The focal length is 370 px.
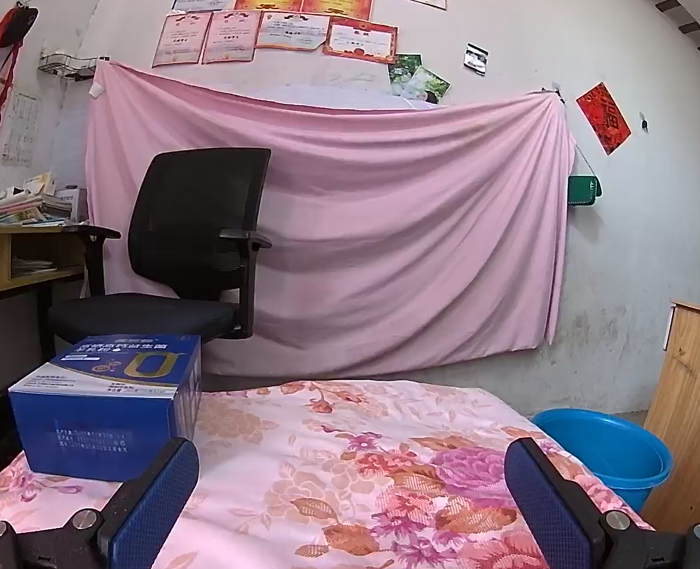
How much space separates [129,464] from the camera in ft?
0.674

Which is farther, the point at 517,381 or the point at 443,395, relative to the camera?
the point at 517,381

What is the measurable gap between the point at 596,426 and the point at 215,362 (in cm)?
113.7

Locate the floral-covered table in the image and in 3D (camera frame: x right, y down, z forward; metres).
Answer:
(346, 531), at (-0.002, 0.157, 0.195)

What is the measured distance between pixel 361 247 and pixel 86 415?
1.102 metres

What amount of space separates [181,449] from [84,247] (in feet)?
3.700

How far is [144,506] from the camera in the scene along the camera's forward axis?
6.3 centimetres

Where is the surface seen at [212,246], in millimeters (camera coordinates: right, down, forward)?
(-406, -121, 1034)

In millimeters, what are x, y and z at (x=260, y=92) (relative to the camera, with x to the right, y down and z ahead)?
(-322, -724, 1195)

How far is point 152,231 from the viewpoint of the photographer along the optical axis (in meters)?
1.046

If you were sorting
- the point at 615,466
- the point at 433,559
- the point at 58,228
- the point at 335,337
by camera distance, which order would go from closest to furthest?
the point at 433,559, the point at 615,466, the point at 58,228, the point at 335,337

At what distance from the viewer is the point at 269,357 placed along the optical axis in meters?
1.221

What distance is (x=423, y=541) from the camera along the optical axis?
185 millimetres

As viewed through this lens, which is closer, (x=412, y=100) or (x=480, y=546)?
(x=480, y=546)

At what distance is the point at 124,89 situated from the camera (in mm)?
1011

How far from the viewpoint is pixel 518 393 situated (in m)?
1.480

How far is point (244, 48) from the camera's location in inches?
45.74

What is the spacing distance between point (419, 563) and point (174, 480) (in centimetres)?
16.4
